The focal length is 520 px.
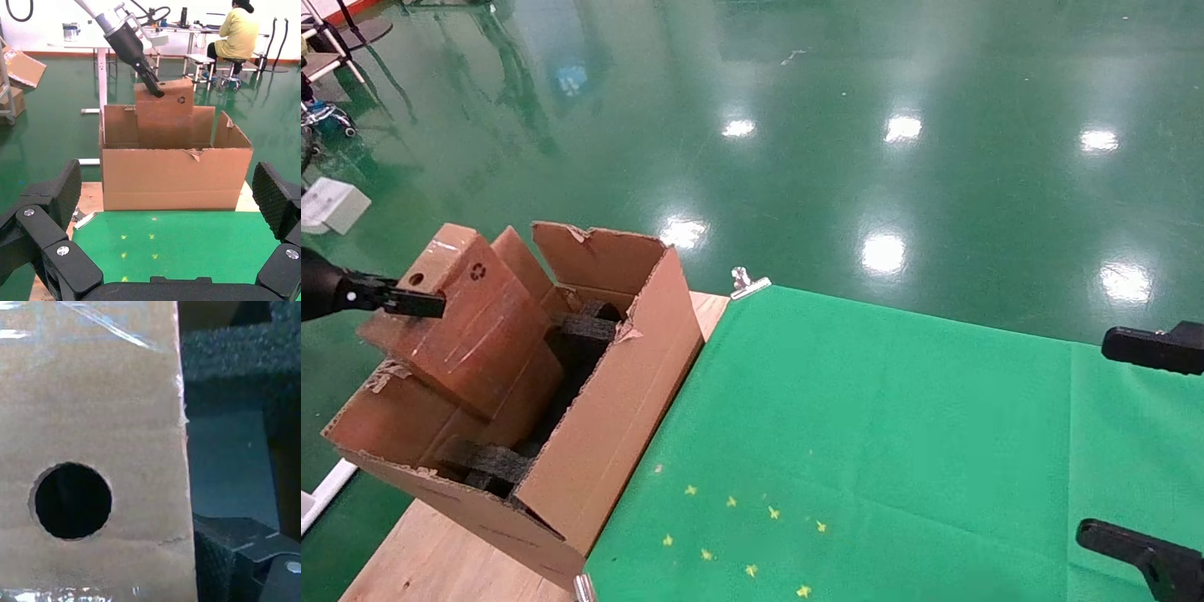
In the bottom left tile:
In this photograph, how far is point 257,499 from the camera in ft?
1.63

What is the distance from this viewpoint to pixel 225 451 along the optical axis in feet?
1.65

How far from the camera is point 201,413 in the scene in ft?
1.64

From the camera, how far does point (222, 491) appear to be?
497 millimetres
